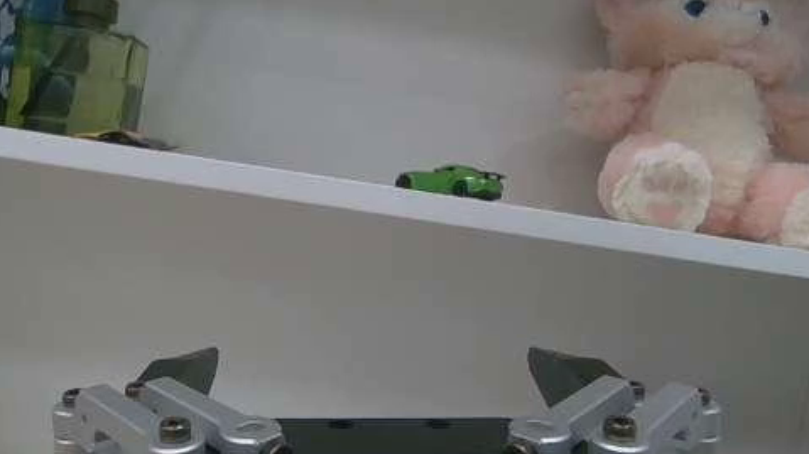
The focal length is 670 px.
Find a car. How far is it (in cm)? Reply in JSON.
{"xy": [448, 181], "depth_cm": 47.2}
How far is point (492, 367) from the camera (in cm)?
67.1
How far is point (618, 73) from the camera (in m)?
0.57
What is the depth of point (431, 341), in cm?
66.5
